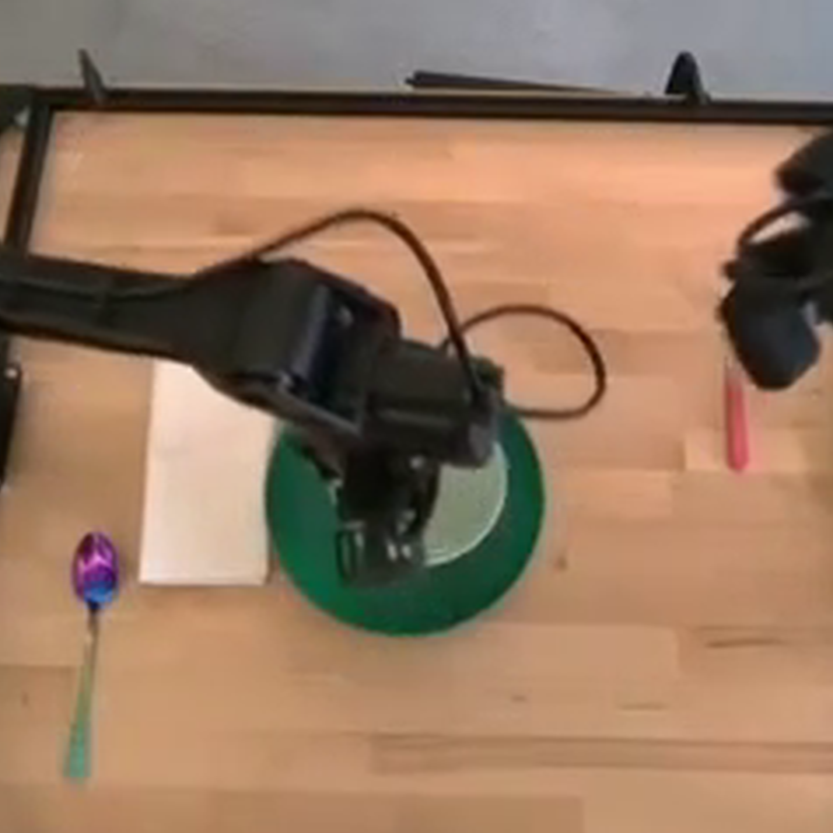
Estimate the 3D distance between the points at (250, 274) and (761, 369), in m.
0.29
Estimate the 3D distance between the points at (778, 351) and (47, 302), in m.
0.41
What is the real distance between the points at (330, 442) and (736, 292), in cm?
25.0
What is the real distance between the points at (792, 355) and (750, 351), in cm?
2.4
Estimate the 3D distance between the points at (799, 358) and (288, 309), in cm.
29.2
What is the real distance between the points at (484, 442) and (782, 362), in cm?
17.4
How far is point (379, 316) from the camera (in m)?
0.62
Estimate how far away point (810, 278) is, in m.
0.67
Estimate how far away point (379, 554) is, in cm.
68.5
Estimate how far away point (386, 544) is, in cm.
68.7
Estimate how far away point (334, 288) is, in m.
0.60
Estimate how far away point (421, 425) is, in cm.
60.4
